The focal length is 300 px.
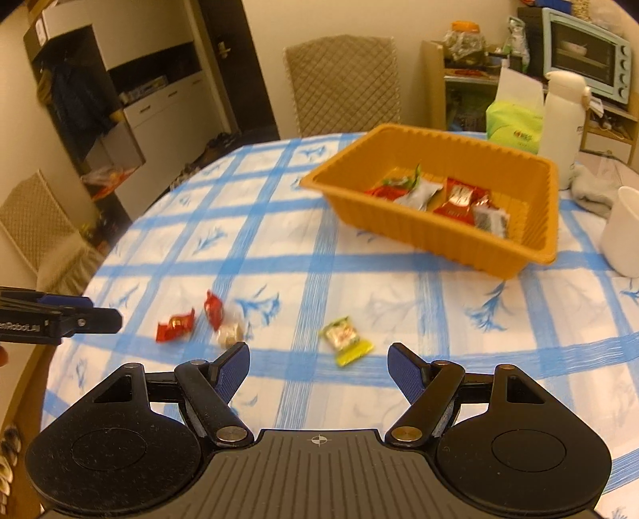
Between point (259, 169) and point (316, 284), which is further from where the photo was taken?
point (259, 169)

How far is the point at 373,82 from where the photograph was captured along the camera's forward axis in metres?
0.949

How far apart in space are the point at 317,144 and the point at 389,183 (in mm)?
239

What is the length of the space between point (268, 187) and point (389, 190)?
0.208 m

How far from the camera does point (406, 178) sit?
1.258ft

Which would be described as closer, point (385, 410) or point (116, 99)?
point (385, 410)

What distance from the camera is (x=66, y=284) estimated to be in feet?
4.012

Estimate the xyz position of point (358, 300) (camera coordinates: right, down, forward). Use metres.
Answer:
(0.037, 0.023, 0.281)

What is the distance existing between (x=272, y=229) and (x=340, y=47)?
94.5cm

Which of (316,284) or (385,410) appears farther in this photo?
(316,284)

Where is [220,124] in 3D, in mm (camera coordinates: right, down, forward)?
(-1082, -1649, 2827)

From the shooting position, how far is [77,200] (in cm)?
159.8

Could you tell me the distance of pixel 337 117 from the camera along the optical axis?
3.519ft

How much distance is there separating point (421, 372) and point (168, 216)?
1.687 feet

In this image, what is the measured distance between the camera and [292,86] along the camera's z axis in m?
0.996

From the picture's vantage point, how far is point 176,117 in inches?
84.76

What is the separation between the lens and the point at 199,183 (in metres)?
0.543
